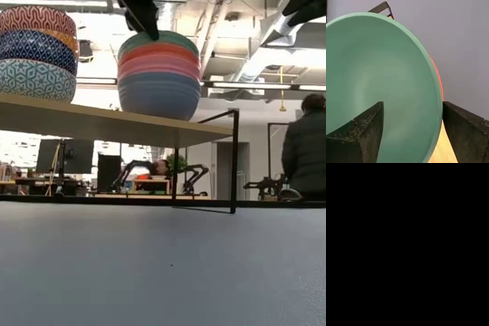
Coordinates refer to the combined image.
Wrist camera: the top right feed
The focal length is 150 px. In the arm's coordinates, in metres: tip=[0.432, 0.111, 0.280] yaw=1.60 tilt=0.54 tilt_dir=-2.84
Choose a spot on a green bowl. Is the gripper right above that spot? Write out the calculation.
Green bowl: at (362, 72)
Where the gripper would land: (416, 108)
Offset right in the image ≈ -0.064 m
Offset up in the image ≈ 0.042 m
Image right, in the arm's axes = (cos(yaw), sin(yaw)) = (cos(1.60), sin(1.60)) = (-0.029, 1.000)
Image up, in the arm's axes = (-sin(yaw), cos(yaw)) = (-1.000, -0.029)
Move = offset right × image right + offset up × image up = -0.064 × (-0.029, 1.000) + 0.042 × (-1.000, -0.029) = (-0.040, -0.065) m
New position = tip + move = (0.432, 0.111) + (-0.040, -0.065) = (0.392, 0.046) m
Distance to move = √((-0.040)² + (-0.065)²) = 0.076 m
Lined up (within 0.02 m)? 0.076 ≥ 0.02, so no
